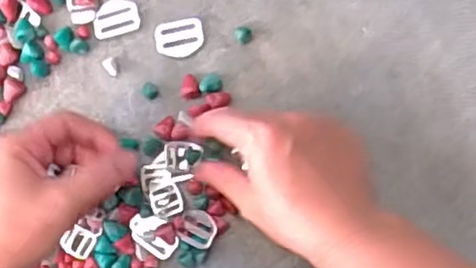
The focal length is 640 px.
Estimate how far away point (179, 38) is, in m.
0.436
